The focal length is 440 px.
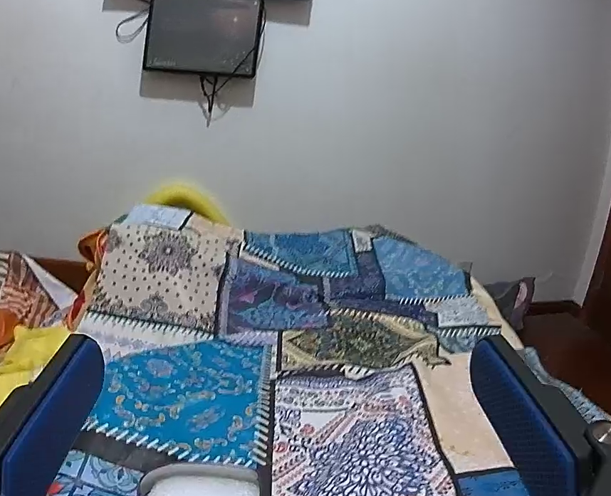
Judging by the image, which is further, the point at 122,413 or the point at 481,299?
the point at 481,299

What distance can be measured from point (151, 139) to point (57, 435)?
1.556 m

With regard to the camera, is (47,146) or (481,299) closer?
(481,299)

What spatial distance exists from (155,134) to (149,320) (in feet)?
3.316

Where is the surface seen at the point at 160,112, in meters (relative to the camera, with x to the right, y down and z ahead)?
(-0.520, -0.482, 1.459)

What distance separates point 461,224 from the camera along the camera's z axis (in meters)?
1.853

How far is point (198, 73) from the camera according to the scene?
1.389 m

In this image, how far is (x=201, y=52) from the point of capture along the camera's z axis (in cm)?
134.4

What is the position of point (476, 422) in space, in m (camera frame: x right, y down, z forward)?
(0.185, 0.191, 0.425)

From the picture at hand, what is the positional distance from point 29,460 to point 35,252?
1.788 m

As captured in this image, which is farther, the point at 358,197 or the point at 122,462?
the point at 358,197

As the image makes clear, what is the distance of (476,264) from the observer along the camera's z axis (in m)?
1.946

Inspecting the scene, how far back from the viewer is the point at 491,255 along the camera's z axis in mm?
1945

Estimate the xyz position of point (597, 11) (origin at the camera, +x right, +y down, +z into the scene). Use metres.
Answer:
(1.516, -1.159, 1.619)

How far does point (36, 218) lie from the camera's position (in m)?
1.486

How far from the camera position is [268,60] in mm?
1465

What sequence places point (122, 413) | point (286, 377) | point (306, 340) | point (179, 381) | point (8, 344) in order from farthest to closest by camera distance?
point (8, 344) → point (306, 340) → point (286, 377) → point (179, 381) → point (122, 413)

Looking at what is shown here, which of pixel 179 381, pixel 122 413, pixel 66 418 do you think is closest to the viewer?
pixel 66 418

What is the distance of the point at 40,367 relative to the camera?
49.9 cm

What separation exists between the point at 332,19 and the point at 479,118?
74.3 centimetres

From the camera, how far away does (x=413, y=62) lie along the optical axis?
1.563 meters

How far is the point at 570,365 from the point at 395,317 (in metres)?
1.540

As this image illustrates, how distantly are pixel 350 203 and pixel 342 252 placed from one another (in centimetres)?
74.4
